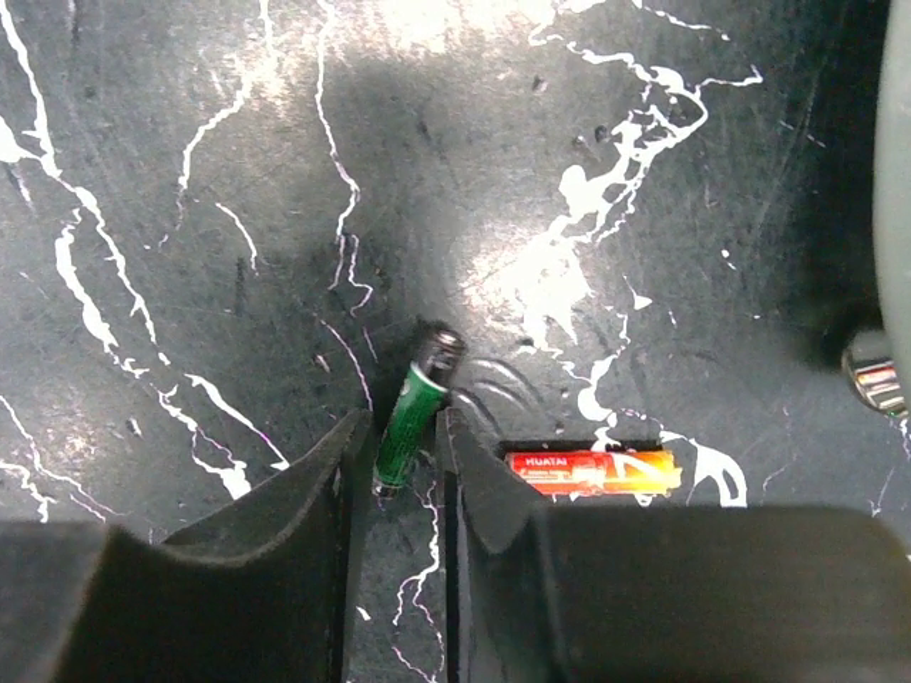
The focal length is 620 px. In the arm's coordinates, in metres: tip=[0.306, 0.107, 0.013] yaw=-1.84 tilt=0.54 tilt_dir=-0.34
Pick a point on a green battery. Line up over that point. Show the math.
Green battery: at (443, 349)
Spot straight below the gripper: (401, 420)
Gap right in the picture ≈ 0.010 m
Gap up in the picture ≈ 0.017 m
Picture right, in the arm's axes = (cos(yaw), sin(yaw)) = (cos(-1.84), sin(-1.84)) = (-0.266, -0.964)
Picture up, in the arm's axes = (-sin(yaw), cos(yaw)) = (0.964, -0.266)
Move = gap right * picture right + gap up * picture up = 0.010 * (-0.266, -0.964) + 0.017 * (0.964, -0.266) = (0.014, -0.014) m
New position = tip + move = (0.306, 0.107) + (0.014, -0.014) = (0.320, 0.093) m
Length of the move = sqrt(0.014^2 + (-0.014)^2) = 0.01980 m
Lined up before the move (within 0.02 m)? 0.01980 < 0.02, so yes
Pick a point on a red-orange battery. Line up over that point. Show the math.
Red-orange battery: at (585, 473)
Spot straight below the gripper: (401, 420)
Gap right in the picture ≈ 0.045 m
Gap up in the picture ≈ -0.014 m
Picture right, in the arm's axes = (cos(yaw), sin(yaw)) = (cos(-1.84), sin(-1.84)) = (-0.266, -0.964)
Picture up, in the arm's axes = (-sin(yaw), cos(yaw)) = (0.964, -0.266)
Move = gap right * picture right + gap up * picture up = 0.045 * (-0.266, -0.964) + (-0.014) * (0.964, -0.266) = (-0.025, -0.040) m
New position = tip + move = (0.306, 0.107) + (-0.025, -0.040) = (0.281, 0.067) m
Length of the move = sqrt((-0.025)^2 + (-0.040)^2) = 0.047 m
Lined up before the move (within 0.02 m)? 0.047 >= 0.02, so no
